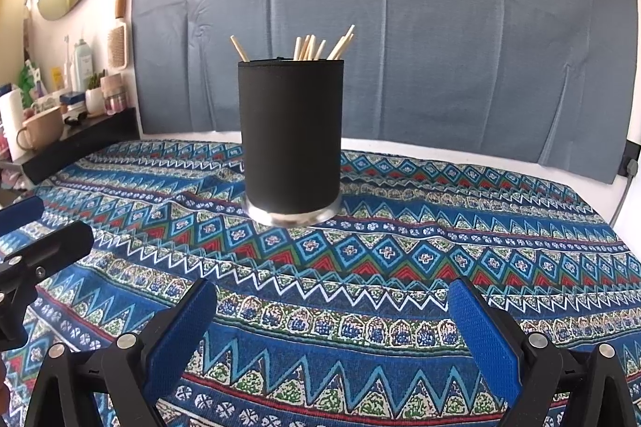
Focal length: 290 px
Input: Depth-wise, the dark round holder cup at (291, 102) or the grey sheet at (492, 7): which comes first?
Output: the dark round holder cup
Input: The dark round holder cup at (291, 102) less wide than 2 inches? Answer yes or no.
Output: no
